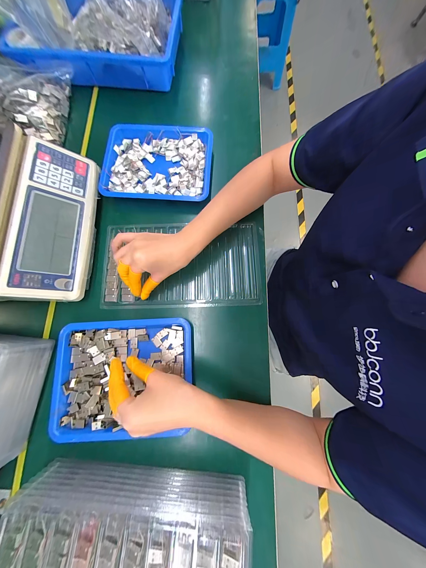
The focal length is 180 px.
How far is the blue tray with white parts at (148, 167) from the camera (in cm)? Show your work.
Edges: (103, 157), (211, 164)
Physical size ≈ 22.3 cm
Size in pixels = √((211 - 103)² + (164 - 157)²) = 108 px
Distance = focal length × physical size / size in pixels = 180 × 22.3 / 108 = 37.2 cm
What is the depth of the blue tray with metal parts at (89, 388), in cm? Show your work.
Edges: (53, 380), (192, 380)
Physical size ≈ 22.7 cm
Size in pixels = 192 - 53 = 139 px
Distance = focal length × physical size / size in pixels = 180 × 22.7 / 139 = 29.4 cm
